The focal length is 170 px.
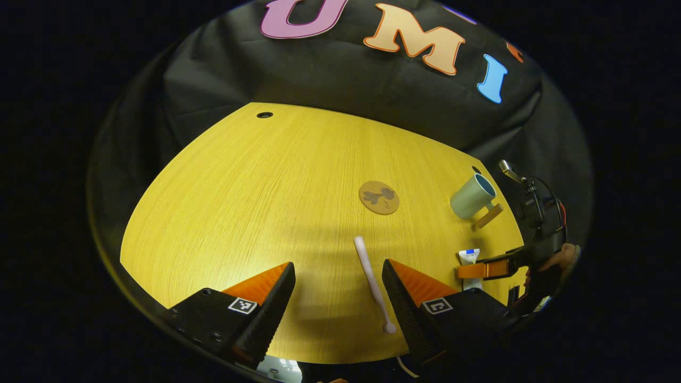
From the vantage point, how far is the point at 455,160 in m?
0.533

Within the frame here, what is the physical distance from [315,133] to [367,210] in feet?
0.951

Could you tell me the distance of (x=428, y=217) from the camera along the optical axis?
316 millimetres

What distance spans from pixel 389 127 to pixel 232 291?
0.664 m

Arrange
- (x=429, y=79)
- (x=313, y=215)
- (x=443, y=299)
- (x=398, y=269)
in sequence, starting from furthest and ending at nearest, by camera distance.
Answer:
(x=429, y=79), (x=313, y=215), (x=398, y=269), (x=443, y=299)

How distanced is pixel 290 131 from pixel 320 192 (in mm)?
248

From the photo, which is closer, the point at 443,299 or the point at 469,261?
the point at 443,299

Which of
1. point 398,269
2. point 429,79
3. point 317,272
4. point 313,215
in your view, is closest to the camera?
point 398,269

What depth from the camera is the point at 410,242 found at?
0.270 meters

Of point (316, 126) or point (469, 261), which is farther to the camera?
point (316, 126)

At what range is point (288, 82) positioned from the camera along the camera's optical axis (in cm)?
46.0

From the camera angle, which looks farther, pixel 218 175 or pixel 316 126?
pixel 316 126

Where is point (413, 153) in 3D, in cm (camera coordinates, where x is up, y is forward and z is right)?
(14.5, 47.4, 22.0)

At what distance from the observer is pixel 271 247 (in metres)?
0.221

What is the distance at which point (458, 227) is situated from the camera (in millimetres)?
312

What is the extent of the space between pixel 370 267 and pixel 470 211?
27.4cm

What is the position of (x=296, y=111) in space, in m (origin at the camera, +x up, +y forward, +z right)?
(0.335, 0.519, -0.158)

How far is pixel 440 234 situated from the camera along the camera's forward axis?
0.292 m

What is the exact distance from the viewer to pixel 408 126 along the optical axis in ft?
1.889

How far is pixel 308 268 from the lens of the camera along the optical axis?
0.702 feet

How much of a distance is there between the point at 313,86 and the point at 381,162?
1.307 feet

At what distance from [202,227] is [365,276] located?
272 mm

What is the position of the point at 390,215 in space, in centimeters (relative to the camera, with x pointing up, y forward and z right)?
(-4.2, 30.3, 9.2)
